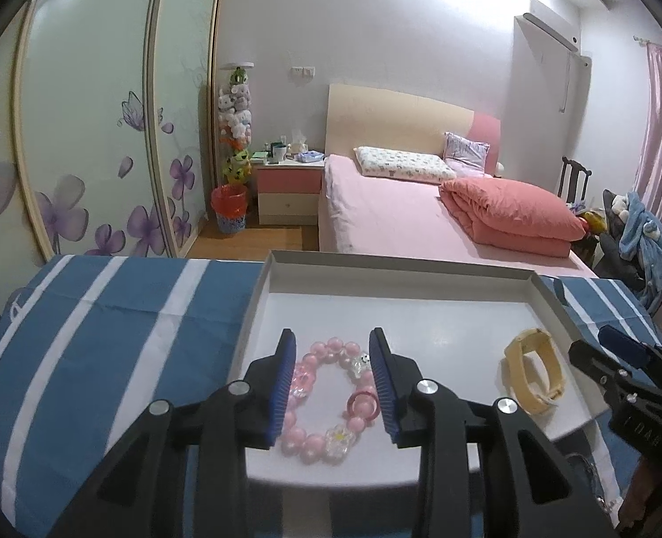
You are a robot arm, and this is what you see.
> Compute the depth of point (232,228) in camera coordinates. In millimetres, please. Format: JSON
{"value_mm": 1768}
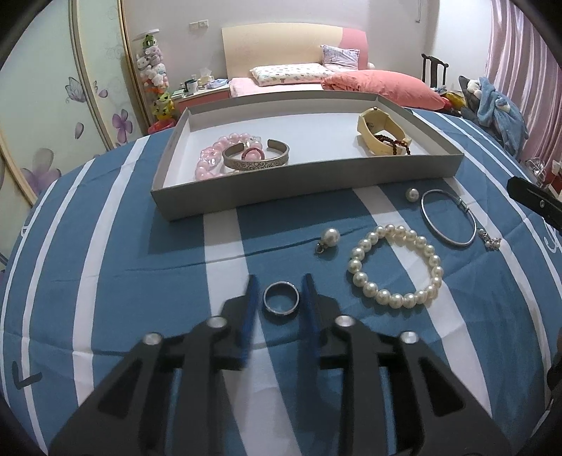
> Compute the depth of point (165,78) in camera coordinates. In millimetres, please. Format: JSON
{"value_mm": 1341}
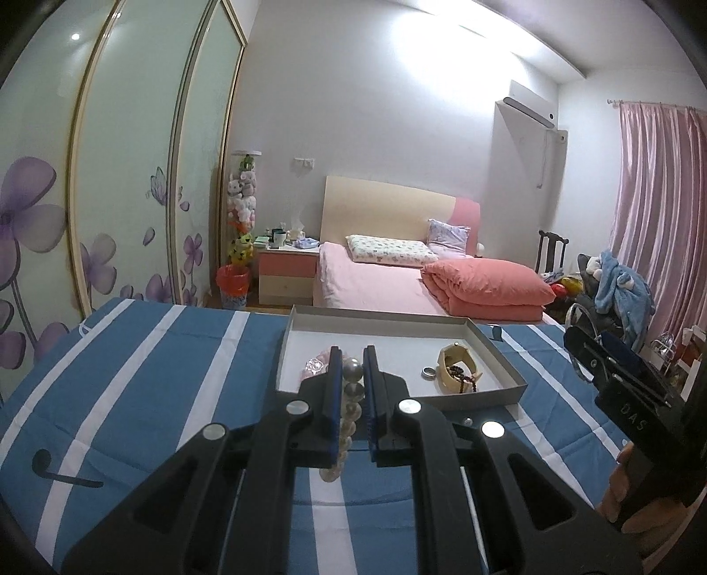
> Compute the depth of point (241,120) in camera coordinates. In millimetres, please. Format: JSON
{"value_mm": 1797}
